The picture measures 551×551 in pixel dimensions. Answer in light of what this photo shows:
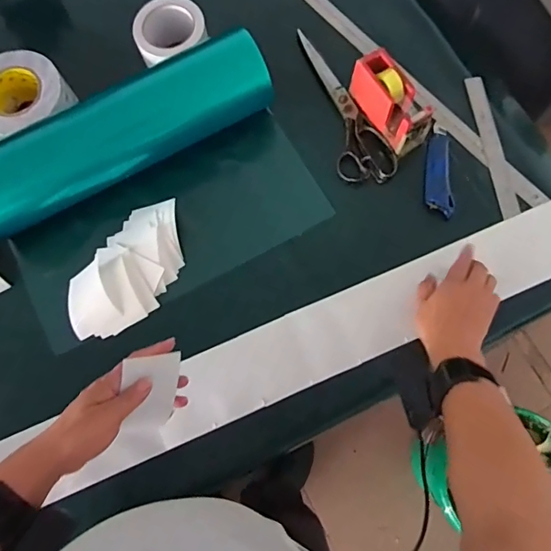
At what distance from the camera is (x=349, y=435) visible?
130.3 centimetres

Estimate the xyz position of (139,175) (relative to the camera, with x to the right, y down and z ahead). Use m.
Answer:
(-0.206, -0.151, 0.699)

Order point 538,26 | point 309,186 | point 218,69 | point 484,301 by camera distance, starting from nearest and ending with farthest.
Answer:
point 484,301, point 218,69, point 309,186, point 538,26

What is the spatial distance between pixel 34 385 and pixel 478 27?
59.10 inches

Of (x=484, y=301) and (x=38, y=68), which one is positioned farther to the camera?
(x=38, y=68)

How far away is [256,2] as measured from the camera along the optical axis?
0.789 metres

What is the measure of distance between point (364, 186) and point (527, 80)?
91.4 centimetres

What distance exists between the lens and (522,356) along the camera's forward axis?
4.341 feet

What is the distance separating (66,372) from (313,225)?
414mm

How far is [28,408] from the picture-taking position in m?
0.646

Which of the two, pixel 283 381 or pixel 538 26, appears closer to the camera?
pixel 283 381

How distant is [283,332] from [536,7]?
1.142m

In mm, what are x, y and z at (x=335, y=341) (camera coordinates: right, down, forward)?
(82, 90, 631)

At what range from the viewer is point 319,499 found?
4.190ft

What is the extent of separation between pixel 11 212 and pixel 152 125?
0.748ft

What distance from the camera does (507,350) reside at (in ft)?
4.368

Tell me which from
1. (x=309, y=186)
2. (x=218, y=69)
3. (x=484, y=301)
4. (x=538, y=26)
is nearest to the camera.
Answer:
(x=484, y=301)

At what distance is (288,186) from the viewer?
28.42 inches

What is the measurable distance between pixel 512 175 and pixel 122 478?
2.261 ft

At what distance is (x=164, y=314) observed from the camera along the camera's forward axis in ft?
2.160

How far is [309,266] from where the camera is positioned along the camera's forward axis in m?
0.669

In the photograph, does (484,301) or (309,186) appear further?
(309,186)

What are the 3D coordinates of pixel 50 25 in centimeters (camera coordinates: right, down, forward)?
(-37.8, -42.1, 77.4)
